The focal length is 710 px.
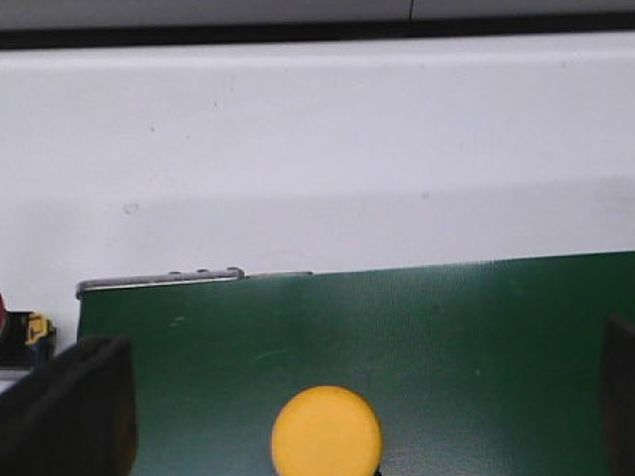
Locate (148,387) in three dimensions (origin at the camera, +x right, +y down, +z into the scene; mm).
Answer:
(-75, 66, 326)

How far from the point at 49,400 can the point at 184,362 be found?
250 millimetres

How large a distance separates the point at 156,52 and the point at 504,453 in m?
0.334

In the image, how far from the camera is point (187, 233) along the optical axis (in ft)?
1.403

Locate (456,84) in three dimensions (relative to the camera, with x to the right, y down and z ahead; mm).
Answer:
(92, -102, 463)

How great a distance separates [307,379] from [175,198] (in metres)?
0.164

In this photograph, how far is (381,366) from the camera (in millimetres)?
326

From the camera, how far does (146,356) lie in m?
0.331

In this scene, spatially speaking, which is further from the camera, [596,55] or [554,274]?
[596,55]

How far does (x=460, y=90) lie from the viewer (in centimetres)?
46.2

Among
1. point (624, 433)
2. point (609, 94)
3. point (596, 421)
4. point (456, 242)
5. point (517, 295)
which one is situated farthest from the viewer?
point (609, 94)

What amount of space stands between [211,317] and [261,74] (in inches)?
7.79

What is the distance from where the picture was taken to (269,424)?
1.044ft

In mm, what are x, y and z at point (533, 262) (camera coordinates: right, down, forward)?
(105, 12, 341)

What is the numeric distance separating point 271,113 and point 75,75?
5.13 inches

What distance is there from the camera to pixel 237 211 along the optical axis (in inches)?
17.03

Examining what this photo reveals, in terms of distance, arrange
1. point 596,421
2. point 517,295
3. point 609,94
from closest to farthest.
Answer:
point 596,421
point 517,295
point 609,94

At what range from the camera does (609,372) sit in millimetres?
105

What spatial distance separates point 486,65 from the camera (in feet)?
1.535

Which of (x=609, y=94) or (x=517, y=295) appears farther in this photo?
(x=609, y=94)

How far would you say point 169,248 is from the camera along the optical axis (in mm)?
425

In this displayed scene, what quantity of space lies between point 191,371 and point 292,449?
0.279ft

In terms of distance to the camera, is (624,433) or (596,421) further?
(596,421)
